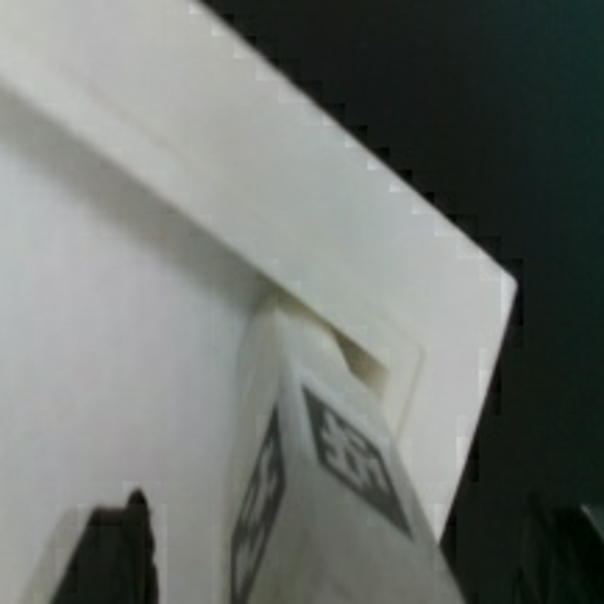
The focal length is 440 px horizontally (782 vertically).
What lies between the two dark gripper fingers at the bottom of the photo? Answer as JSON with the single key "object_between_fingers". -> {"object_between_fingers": "white post-like piece with square printed markers"}
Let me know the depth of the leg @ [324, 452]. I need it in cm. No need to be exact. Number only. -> 8
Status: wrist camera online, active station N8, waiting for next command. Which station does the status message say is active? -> The active station is N8.
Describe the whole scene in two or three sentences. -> A white post-like piece with black-and-white square markers on its sides points toward the inner corner of a larger white panel with a raised border. The background to the right is very dark, and dark gripper fingers show at the bottom left and bottom right.
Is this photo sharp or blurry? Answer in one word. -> Blurry
